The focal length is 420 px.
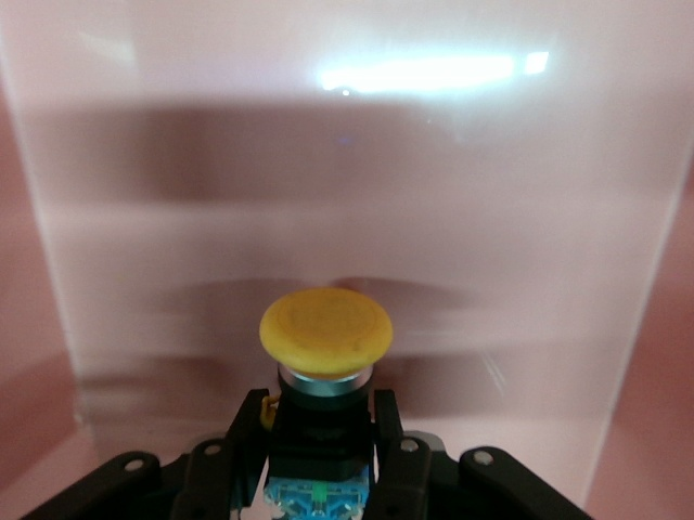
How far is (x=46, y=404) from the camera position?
0.16m

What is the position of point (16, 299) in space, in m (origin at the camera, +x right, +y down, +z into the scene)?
(-0.114, 0.013, 0.143)

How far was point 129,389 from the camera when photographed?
0.17 m

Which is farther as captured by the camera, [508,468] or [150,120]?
[150,120]

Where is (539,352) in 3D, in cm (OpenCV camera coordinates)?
(7.2, 3.5, 15.8)

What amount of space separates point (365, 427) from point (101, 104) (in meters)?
0.13

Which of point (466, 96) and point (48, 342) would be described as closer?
point (466, 96)

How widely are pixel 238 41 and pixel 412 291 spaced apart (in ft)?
0.32

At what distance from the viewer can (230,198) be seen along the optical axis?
0.14 m

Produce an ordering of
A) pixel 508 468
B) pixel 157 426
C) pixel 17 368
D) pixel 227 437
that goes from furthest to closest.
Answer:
pixel 157 426, pixel 17 368, pixel 227 437, pixel 508 468

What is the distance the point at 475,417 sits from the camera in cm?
17.0

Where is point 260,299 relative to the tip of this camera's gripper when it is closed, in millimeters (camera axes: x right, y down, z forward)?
(-22, -46, -9)

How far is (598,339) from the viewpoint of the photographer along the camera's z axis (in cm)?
15.6

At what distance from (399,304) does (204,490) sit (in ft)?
0.28

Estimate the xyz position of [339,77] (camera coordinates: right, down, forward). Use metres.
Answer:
(-0.003, -0.056, 0.126)

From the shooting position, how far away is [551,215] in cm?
13.9

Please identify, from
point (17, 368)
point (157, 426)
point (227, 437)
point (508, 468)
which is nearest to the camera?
point (508, 468)

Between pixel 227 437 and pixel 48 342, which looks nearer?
pixel 227 437

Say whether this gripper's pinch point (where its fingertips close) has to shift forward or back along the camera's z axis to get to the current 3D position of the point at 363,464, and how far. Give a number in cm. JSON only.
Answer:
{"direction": "back", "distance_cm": 3.2}

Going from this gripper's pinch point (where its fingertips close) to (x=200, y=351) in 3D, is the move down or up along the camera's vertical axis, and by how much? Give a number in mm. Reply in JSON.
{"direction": "up", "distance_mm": 25}

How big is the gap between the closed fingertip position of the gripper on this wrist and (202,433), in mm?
56

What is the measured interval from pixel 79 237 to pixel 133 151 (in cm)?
3.8

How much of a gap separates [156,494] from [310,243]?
0.276 ft

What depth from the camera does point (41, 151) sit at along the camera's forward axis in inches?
5.33

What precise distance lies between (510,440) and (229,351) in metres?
0.12

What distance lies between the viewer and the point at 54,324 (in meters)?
0.16

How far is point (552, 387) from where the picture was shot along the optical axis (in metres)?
0.16
